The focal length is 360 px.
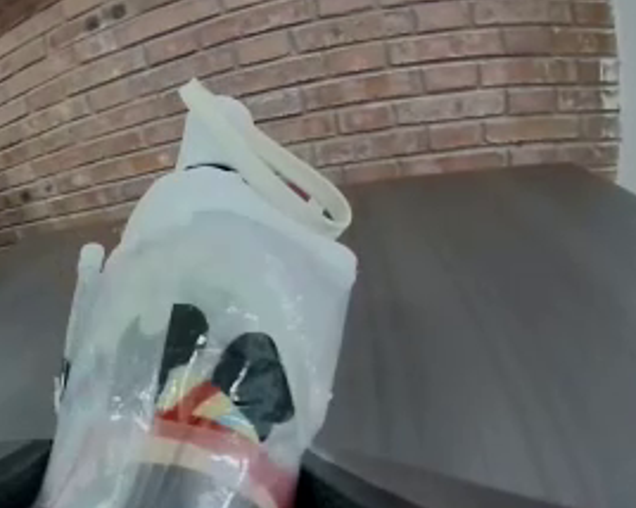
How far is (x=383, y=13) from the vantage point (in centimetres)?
68.7

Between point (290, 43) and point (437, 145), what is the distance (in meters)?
0.372

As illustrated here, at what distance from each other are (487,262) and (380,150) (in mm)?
467

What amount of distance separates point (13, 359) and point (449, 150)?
2.876 feet

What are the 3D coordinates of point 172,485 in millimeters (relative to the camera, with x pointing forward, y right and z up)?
(52, -22, -41)

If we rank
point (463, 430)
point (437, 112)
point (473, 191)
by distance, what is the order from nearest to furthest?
1. point (463, 430)
2. point (473, 191)
3. point (437, 112)

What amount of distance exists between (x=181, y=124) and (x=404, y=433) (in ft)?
2.493

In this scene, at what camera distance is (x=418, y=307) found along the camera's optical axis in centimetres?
34.3

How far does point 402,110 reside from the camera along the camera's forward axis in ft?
2.531

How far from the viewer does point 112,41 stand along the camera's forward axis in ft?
2.165

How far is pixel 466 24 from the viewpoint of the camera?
70.2 cm

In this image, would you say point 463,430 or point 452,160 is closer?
point 463,430

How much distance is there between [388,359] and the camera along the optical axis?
286 millimetres

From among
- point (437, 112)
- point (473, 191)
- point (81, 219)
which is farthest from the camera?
point (81, 219)

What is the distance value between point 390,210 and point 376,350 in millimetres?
301

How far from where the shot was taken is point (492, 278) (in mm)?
372

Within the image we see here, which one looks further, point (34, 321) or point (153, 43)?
point (153, 43)

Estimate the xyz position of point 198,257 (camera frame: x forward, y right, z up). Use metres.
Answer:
(0.075, -0.025, -0.001)

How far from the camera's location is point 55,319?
0.357 m

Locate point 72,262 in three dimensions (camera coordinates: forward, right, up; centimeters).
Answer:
(51.8, -41.7, -1.2)

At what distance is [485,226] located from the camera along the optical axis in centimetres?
47.7

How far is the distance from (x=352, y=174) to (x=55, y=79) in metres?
0.760

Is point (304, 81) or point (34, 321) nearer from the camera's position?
point (34, 321)
